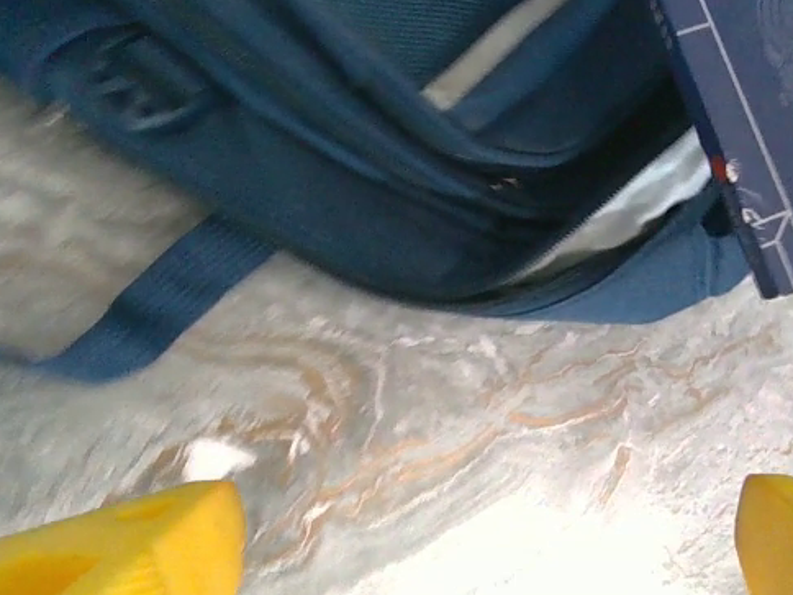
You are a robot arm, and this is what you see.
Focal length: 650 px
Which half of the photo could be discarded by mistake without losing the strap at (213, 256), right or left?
right

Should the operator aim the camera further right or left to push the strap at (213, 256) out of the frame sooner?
right

